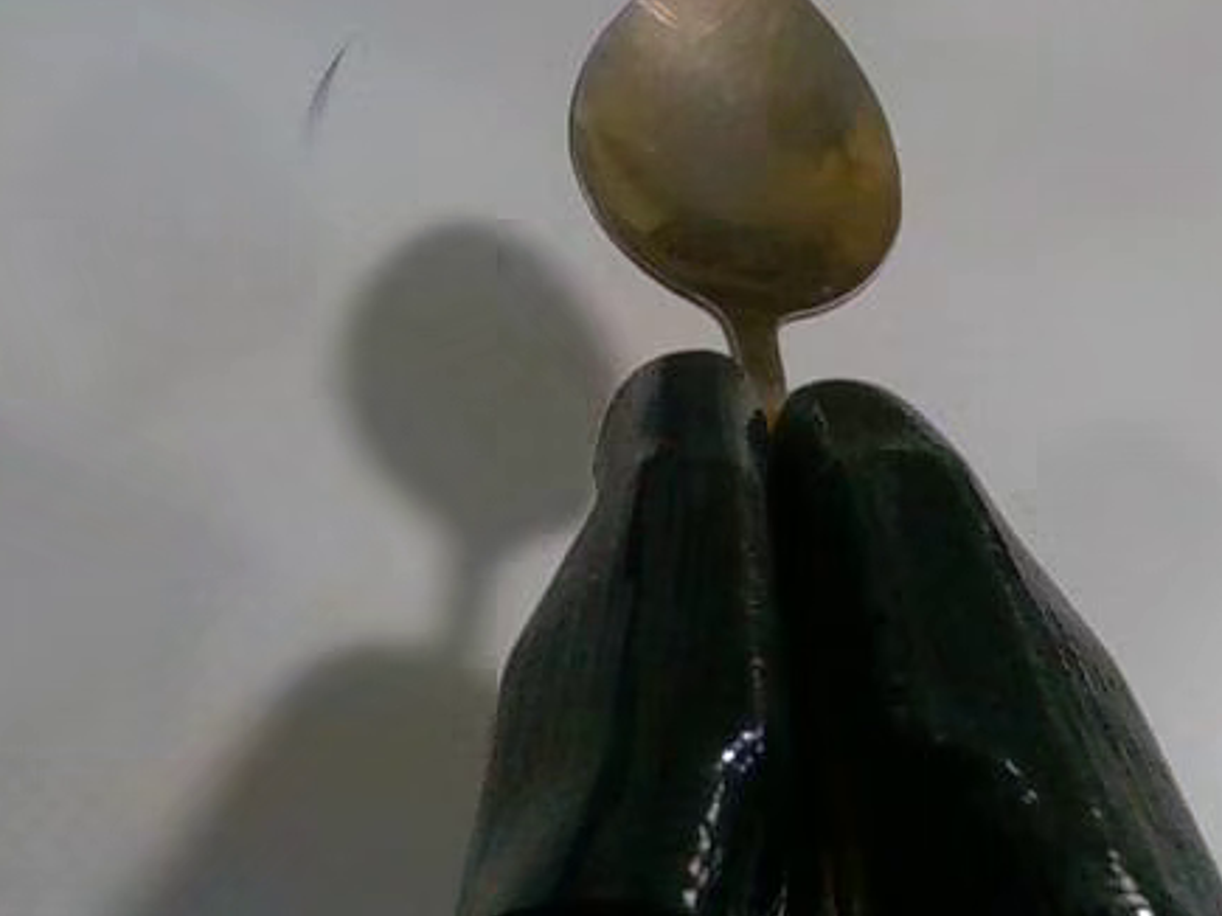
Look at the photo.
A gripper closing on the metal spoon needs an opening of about 0.043 meters.
